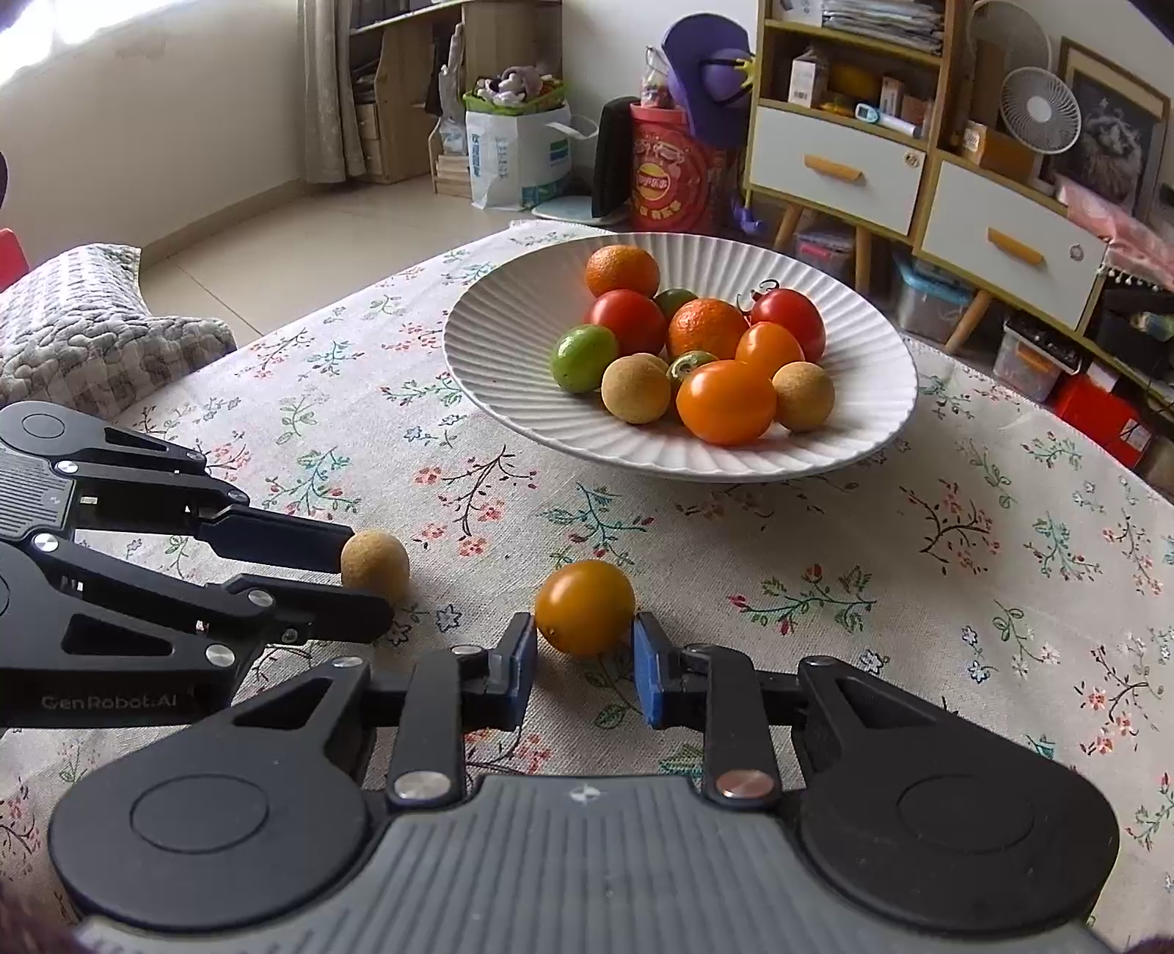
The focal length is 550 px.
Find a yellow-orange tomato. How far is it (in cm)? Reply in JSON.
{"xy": [585, 607], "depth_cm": 13.5}
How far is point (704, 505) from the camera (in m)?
0.21
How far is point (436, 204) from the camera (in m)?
1.52
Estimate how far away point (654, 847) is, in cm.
4.6
